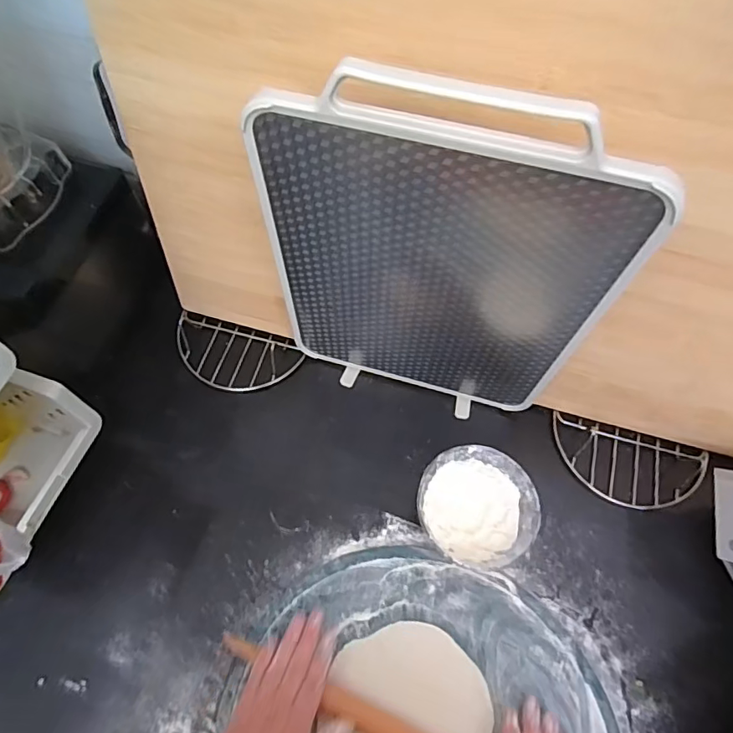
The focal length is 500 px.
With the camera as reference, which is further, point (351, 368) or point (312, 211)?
point (351, 368)

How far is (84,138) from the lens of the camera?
541 mm

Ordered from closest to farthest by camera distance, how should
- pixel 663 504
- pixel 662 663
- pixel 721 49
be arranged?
pixel 721 49 < pixel 662 663 < pixel 663 504

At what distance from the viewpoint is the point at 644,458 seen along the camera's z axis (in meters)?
0.58

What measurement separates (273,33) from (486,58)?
0.519 feet

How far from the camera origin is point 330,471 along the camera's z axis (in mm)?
568

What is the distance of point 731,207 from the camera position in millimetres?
359

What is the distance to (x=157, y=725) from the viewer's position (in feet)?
1.51

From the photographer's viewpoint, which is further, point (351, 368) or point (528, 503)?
point (351, 368)

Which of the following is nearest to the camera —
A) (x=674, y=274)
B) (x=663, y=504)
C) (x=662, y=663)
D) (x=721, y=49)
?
(x=721, y=49)

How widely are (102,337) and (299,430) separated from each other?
28.0 centimetres

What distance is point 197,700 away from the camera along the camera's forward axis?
0.47 meters

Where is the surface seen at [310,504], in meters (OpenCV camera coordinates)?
(-0.063, 0.154, 0.551)

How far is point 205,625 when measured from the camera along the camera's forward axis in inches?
19.53

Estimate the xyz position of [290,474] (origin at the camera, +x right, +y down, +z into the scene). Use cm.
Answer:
(-8.6, 12.3, 56.6)

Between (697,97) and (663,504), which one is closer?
(697,97)

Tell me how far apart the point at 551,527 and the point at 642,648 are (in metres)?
0.14

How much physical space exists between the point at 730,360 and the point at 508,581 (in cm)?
30.6

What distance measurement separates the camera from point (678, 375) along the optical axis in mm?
507

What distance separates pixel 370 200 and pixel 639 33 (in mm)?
192

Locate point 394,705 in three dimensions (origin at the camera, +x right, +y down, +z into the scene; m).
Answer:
(0.026, 0.311, 0.455)

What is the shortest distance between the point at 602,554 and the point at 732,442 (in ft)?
0.66

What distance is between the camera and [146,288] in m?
0.65
